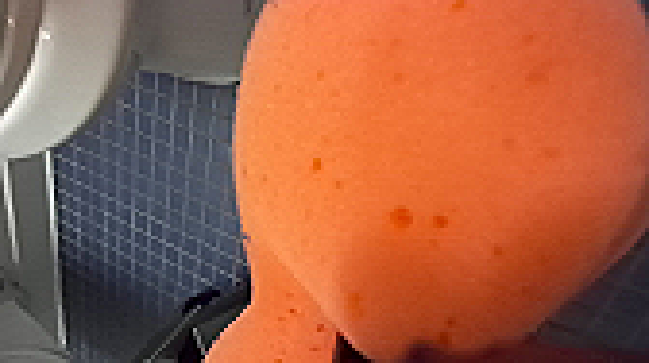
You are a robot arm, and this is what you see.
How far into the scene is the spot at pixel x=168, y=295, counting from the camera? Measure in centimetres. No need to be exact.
Somewhere near 92 centimetres.
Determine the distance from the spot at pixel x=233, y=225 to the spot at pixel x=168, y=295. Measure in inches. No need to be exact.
Roughly 14 inches.
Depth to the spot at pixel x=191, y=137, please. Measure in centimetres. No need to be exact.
It's about 73 centimetres away.
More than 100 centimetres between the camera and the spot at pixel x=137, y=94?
No.
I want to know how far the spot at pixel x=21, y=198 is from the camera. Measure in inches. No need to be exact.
I'd say 36 inches.
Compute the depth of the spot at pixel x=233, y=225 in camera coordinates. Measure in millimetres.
The depth is 753 millimetres.
